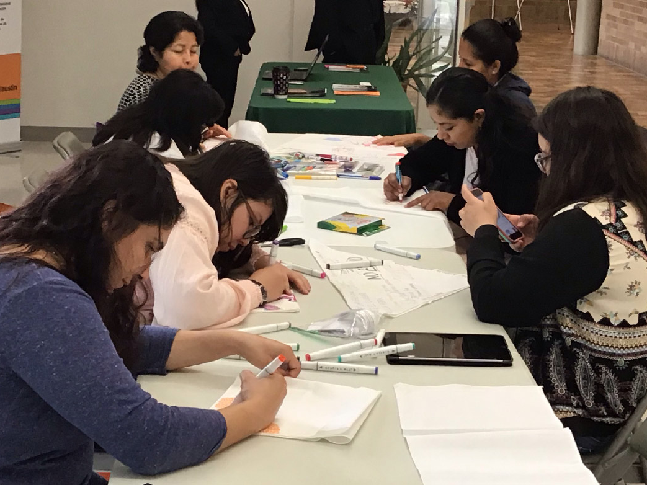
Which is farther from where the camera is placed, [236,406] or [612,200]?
[612,200]

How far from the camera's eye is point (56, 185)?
3.63 ft

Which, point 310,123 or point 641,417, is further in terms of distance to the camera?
point 310,123

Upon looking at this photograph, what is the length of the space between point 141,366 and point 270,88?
2918 millimetres

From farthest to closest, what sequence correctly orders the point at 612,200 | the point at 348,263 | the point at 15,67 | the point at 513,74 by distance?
the point at 15,67
the point at 513,74
the point at 348,263
the point at 612,200

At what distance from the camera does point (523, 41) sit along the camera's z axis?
12.7 meters

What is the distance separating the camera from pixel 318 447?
121 cm

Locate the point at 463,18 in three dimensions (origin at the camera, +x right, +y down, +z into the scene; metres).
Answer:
(1.05, -1.67, 6.06)

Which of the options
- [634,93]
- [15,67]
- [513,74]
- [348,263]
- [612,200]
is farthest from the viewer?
[634,93]

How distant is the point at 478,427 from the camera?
1.27 m

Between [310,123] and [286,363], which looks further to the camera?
[310,123]

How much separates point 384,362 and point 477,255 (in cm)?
43

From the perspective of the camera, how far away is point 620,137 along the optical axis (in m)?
1.73

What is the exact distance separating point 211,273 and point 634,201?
88cm

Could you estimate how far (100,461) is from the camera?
166 cm

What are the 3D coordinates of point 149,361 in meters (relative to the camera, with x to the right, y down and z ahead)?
(-0.30, 0.21, 1.42)

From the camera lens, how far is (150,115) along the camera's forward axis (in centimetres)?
254

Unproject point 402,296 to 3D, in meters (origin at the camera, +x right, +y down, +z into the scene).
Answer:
(0.18, 0.12, 1.82)

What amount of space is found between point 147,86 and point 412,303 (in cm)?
232

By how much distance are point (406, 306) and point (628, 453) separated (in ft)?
1.76

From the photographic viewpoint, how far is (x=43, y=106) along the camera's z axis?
609 cm

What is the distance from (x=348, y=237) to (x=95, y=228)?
4.02 feet

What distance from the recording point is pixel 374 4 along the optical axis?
5.42 meters
